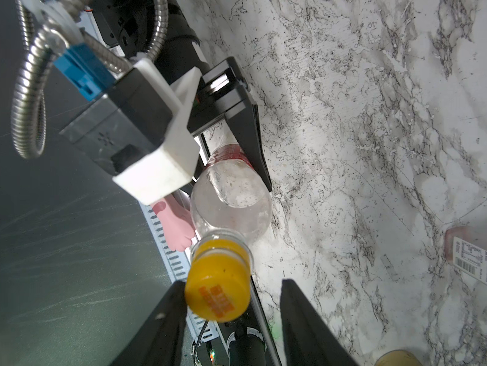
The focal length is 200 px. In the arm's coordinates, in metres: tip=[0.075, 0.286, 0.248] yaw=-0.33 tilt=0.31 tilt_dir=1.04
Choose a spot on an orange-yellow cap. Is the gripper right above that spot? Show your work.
Orange-yellow cap: pixel (218, 276)
Spot straight below the gripper: (229, 186)
Error right in the picture ≈ -0.008 m
Error up in the picture ≈ 0.017 m, ignoring height (the point only appears below the landing spot because of the viewpoint)
Picture right, in the arm's axes = (cos(yaw), sin(yaw)) = (cos(-0.33), sin(-0.33)) = (0.946, -0.324)
Picture up, in the arm's axes = (-sin(yaw), cos(yaw)) = (0.324, 0.946)
Move = error right · picture right + error up · picture up = -0.008 · (0.946, -0.324) + 0.017 · (0.324, 0.946) = (-0.002, 0.019) m
Target = tip + move = (0.075, 0.286) + (-0.002, 0.019) = (0.073, 0.305) m
Length of the move = √((-0.002)² + 0.019²) = 0.019 m
Lined up (within 0.02 m)? 0.019 < 0.02, so yes
